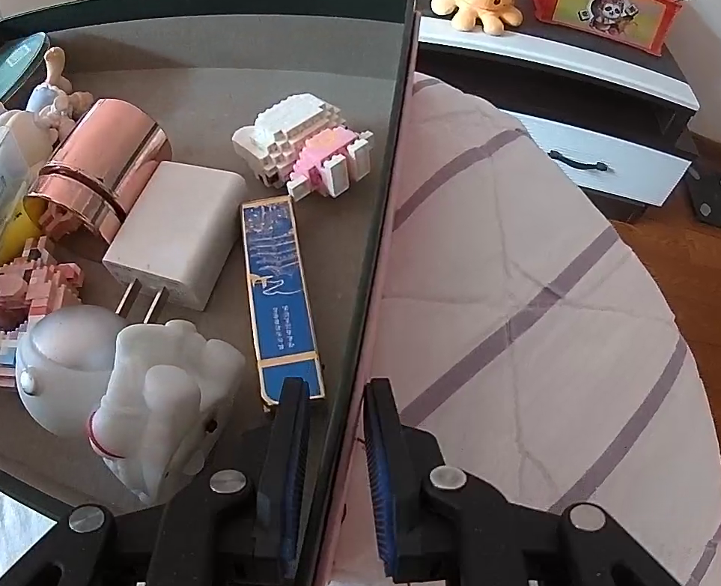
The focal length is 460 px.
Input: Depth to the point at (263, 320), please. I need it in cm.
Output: 14.5
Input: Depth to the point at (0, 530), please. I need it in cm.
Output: 11.9
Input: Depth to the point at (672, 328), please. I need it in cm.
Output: 16.5
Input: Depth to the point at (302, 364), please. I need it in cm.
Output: 13.9
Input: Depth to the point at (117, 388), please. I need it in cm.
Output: 9.8
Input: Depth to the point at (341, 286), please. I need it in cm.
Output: 16.3
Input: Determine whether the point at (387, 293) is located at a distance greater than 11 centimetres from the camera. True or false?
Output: true
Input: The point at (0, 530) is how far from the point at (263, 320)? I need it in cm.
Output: 13.8
